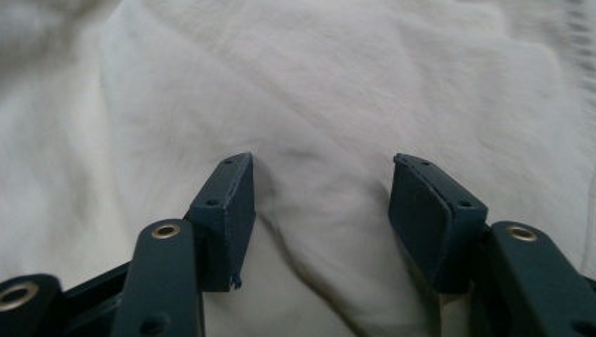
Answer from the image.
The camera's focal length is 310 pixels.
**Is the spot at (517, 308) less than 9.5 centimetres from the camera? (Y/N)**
Y

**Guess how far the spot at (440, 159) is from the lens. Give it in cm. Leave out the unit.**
14.3

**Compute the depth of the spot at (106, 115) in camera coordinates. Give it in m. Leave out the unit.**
0.154

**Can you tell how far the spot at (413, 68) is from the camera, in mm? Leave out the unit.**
163

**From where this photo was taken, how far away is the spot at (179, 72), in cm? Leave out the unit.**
16.1

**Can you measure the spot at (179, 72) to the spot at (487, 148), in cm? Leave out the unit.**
15.9

